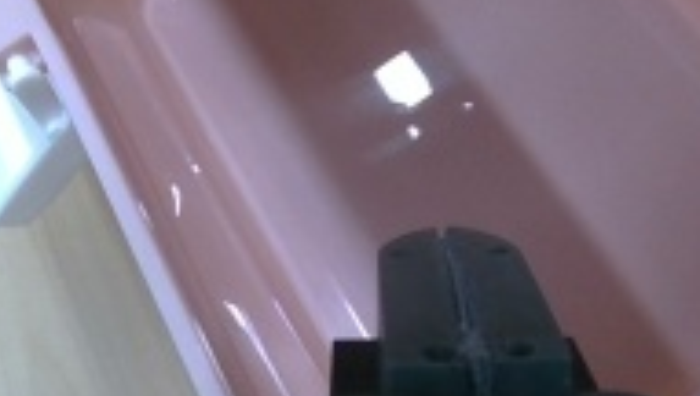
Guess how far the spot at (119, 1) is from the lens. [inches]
10.6 inches
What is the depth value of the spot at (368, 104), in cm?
24.7 centimeters
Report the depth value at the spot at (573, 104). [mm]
236 millimeters
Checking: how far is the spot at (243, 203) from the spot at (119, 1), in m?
0.085 meters
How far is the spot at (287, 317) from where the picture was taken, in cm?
22.6 centimeters
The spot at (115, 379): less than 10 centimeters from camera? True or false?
False
